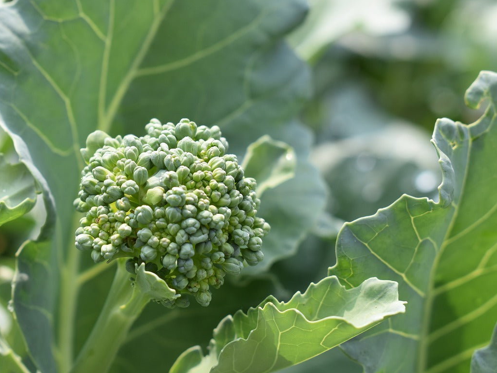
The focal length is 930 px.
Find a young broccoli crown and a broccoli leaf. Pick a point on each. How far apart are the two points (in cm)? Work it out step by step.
Young broccoli crown: pixel (171, 206), depth: about 26.8 cm
Broccoli leaf: pixel (284, 334), depth: about 27.0 cm
Difference in the image plane: about 4.9 cm
Depth difference = 27.0 - 26.8 = 0.2 cm
Total distance = sqrt(difference in the image plane^2 + depth difference^2) = sqrt(4.9^2 + 0.2^2) = 4.9 cm
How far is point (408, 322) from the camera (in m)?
0.309
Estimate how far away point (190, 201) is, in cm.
27.0
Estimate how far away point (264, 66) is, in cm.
36.0
